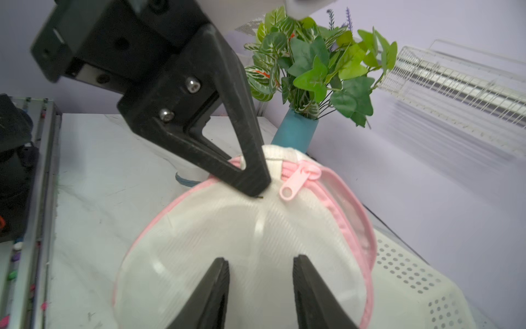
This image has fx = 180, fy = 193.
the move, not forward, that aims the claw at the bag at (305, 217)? 24 mm right / 18 mm up
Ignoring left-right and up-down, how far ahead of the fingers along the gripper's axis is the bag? 13 mm
